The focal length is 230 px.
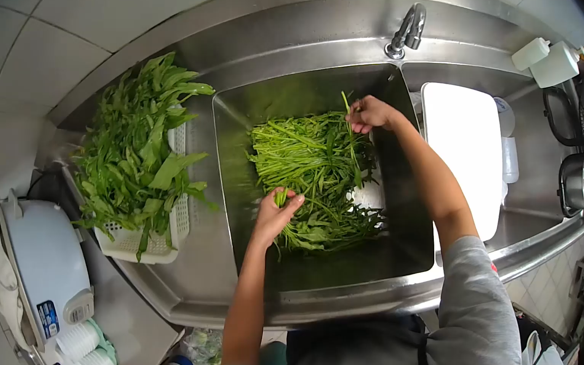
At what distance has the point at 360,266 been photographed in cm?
69.3

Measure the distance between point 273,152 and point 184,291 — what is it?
18.63 inches

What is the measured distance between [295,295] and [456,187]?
0.36 metres

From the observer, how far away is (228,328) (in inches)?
12.58

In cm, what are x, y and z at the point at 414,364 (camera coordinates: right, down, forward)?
(13.3, 18.2, 16.1)

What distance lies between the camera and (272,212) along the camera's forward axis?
1.350ft

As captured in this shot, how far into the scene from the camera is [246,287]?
0.35 meters

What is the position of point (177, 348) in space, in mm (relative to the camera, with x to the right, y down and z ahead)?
(-690, 996, 1020)

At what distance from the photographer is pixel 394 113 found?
39.1 cm

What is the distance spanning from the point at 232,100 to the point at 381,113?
17.30 inches

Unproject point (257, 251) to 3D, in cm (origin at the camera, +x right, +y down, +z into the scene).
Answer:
(-5.9, 11.7, 38.5)

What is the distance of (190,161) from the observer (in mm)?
353

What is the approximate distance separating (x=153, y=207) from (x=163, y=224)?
0.169ft

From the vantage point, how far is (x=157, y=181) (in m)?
0.29

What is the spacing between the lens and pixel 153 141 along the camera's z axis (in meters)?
0.31

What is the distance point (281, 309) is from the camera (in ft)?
1.46
